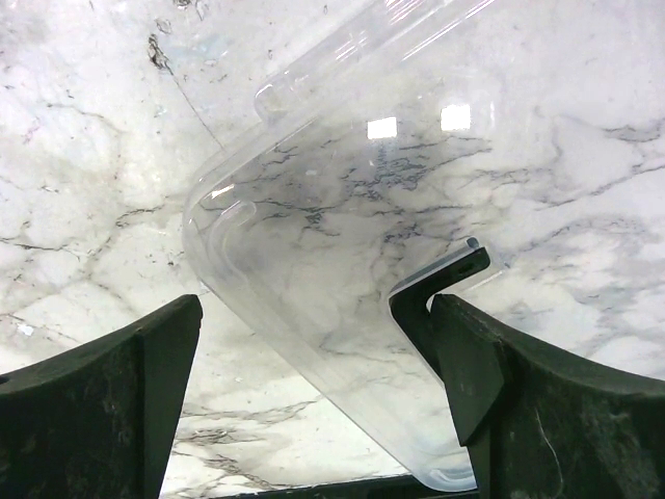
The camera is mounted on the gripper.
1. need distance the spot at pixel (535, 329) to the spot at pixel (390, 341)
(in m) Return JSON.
{"value_m": 0.069}
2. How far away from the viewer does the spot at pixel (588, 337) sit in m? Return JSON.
{"value_m": 0.196}
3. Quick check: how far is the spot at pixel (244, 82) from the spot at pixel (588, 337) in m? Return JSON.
{"value_m": 0.191}
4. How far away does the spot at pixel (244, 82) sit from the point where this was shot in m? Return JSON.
{"value_m": 0.126}
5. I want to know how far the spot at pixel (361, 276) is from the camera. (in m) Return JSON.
{"value_m": 0.168}
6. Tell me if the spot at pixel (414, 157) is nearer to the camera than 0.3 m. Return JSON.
{"value": true}
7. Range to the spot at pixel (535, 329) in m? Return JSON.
{"value_m": 0.191}
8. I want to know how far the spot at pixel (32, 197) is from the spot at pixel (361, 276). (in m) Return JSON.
{"value_m": 0.123}
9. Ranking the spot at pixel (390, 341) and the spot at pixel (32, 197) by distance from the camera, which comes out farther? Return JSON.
{"value": "spot at pixel (390, 341)"}
